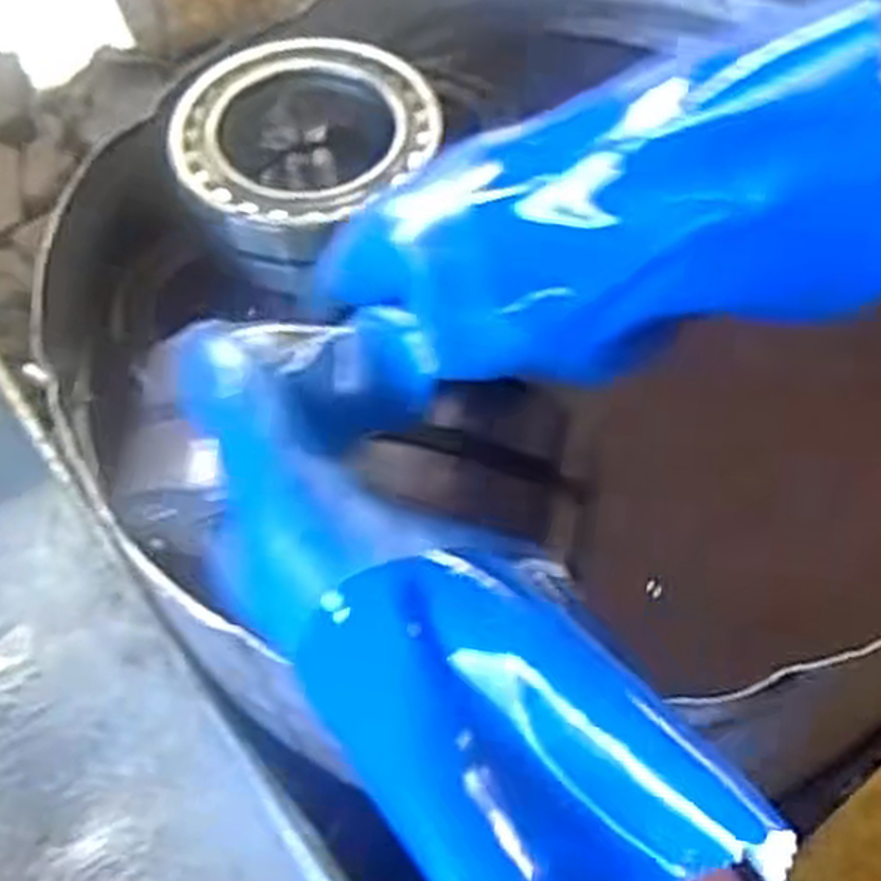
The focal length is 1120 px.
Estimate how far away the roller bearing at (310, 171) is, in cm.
71.1
